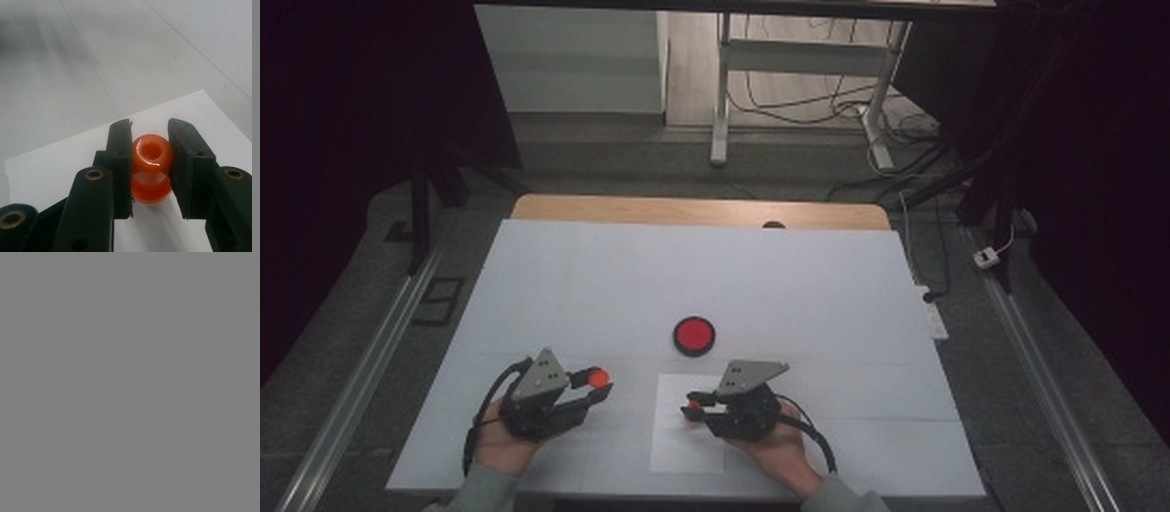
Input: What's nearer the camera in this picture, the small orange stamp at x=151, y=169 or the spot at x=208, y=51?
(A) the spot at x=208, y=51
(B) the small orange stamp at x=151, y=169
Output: B
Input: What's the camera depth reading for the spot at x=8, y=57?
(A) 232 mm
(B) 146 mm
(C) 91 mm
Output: A
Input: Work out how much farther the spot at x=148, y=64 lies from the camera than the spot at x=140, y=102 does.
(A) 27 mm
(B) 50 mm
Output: A
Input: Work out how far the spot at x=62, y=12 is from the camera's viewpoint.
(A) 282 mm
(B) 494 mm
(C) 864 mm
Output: A
